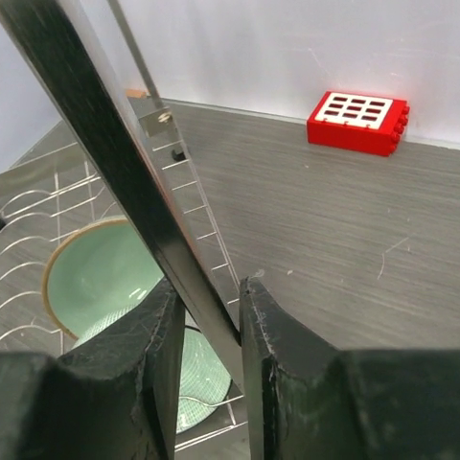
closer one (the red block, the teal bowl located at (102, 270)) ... the teal bowl
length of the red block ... 10 centimetres
